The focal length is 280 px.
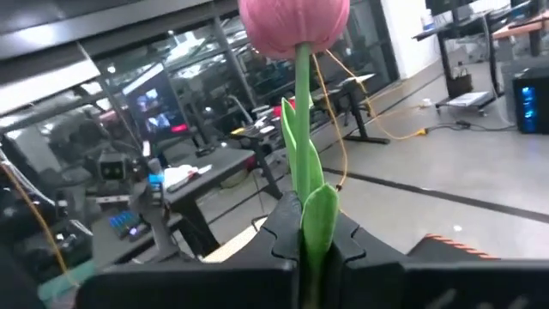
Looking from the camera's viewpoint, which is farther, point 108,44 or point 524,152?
point 108,44

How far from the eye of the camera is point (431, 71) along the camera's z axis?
4.99 metres

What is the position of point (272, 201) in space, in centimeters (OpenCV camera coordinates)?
(-8.1, 49.0, 297.3)

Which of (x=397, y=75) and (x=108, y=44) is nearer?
(x=108, y=44)

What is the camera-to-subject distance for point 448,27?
9.030 ft

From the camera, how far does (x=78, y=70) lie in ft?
10.09

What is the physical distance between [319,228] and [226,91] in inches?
162.42

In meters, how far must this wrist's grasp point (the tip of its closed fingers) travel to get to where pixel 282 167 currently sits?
3.60

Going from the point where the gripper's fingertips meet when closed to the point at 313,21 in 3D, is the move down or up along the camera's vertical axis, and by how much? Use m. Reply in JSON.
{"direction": "up", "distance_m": 0.060}

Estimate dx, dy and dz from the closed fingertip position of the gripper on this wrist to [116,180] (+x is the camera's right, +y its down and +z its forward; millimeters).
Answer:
(-338, 32, 442)

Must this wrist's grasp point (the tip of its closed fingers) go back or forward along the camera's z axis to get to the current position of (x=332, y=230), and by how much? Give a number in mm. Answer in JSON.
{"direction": "back", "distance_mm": 40}

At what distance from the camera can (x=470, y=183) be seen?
205.3 cm

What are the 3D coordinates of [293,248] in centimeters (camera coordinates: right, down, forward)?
(0.3, 2.1, 6.4)

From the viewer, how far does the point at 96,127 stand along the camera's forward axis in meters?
3.24

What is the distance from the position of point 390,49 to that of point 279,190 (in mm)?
3818

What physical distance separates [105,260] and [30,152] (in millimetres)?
2798

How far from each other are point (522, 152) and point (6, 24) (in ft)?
15.68

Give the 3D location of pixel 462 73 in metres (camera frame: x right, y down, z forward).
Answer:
(2.209, -0.991, 3.329)

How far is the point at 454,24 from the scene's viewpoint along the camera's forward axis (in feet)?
8.83

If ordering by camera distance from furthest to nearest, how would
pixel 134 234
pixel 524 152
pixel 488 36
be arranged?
pixel 488 36 > pixel 524 152 > pixel 134 234

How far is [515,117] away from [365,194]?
1.45 m

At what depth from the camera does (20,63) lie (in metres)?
2.82

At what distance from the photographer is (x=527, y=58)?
2.30 m

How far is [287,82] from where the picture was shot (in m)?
4.35

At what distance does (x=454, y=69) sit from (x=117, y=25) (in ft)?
13.13

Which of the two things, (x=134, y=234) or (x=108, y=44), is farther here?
(x=108, y=44)

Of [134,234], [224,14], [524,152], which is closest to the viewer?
[134,234]
